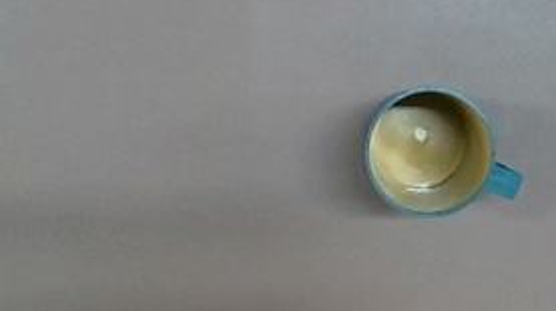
Which side of the frame should the arm head for if it wants to touch the cup: right or left?
(1) right
(2) left
Answer: 1
To slip past the cup without contact, should the gripper travel along the right or left part of the frame?
(1) left
(2) right
Answer: 1
